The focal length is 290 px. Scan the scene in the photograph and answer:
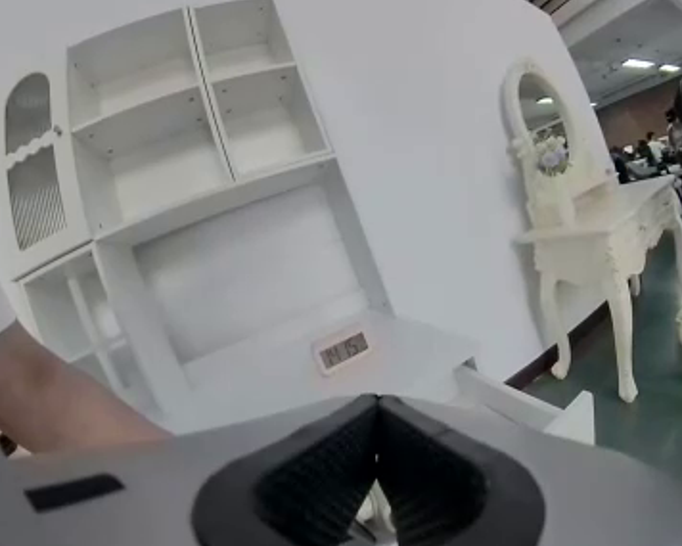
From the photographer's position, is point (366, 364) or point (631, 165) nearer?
point (366, 364)

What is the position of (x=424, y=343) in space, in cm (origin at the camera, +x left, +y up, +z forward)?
(-18.0, -15.8, 60.9)

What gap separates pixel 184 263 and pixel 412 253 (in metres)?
0.824

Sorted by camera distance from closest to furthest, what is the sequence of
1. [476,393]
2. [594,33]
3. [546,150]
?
[476,393]
[546,150]
[594,33]

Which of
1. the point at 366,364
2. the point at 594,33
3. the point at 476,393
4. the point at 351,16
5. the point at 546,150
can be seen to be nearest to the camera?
the point at 476,393

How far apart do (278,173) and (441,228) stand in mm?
684

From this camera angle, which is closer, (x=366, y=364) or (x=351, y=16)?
(x=366, y=364)

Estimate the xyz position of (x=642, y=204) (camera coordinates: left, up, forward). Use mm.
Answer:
(-1243, 279, 803)

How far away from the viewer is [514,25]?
3.938 ft

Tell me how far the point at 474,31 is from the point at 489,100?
1.412 feet

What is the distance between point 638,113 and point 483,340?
6.659 m

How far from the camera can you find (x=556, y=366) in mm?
1204

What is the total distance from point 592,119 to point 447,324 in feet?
5.902

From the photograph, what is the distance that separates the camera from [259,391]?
702mm

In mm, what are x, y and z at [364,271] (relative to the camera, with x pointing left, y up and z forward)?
(-79, 6, 965)

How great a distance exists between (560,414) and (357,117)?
1.094 metres

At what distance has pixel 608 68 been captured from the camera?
3097mm

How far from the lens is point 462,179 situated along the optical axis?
1.137m

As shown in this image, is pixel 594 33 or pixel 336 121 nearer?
pixel 336 121

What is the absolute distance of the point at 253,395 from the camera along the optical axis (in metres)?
0.695

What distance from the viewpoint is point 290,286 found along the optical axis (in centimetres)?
103.8

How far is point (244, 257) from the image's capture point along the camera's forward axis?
99.8 centimetres

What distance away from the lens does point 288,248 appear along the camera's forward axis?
1032mm
